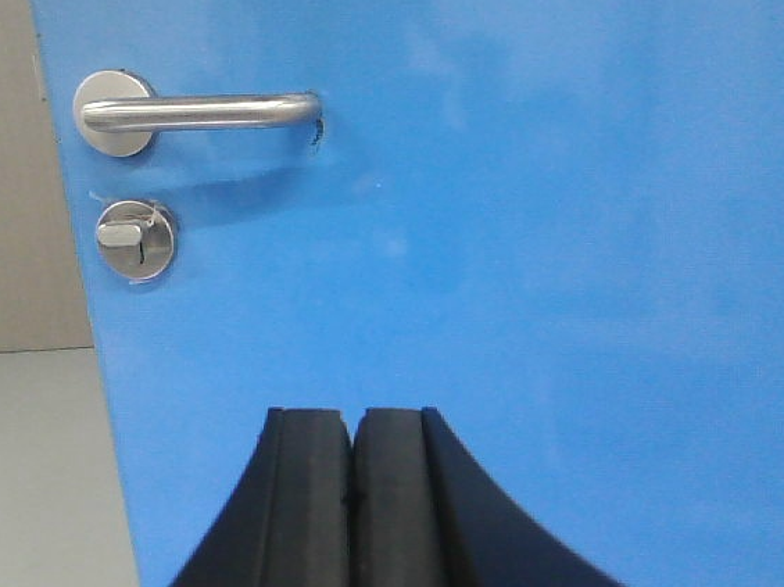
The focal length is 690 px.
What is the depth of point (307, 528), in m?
0.085
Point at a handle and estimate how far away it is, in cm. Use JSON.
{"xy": [118, 111], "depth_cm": 37.5}
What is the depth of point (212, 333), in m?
0.467
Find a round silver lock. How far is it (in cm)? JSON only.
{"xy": [136, 229], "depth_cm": 43.2}
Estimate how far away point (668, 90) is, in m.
0.407
